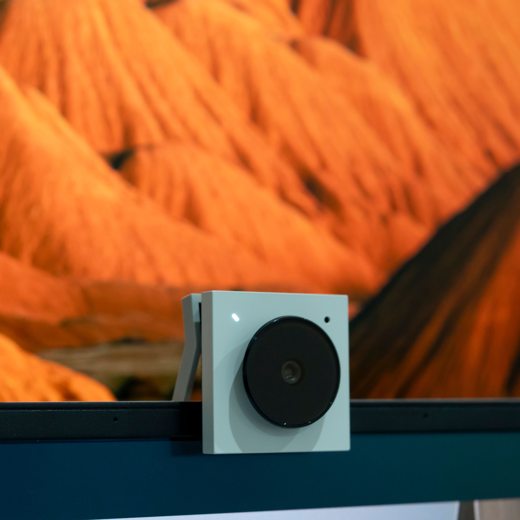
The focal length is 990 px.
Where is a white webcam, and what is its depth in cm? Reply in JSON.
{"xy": [268, 370], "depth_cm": 23.2}
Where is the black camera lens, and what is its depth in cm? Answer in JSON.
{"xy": [291, 372], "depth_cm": 23.6}
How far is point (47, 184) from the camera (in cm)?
28.8
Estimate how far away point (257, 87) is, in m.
0.322
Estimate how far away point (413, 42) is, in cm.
34.4
